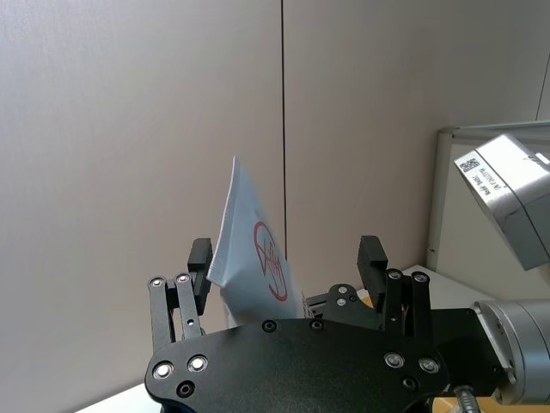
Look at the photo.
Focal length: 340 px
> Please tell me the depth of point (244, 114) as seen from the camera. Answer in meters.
The depth is 0.52 m.
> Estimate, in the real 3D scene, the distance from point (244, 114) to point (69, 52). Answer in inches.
About 9 in.
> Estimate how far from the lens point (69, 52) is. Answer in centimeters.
38 cm.
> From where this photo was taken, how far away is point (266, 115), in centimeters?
Point (266, 115) sits about 54 cm away.
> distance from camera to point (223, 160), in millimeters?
Maybe 520 mm.
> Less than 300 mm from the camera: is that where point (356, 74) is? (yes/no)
No.
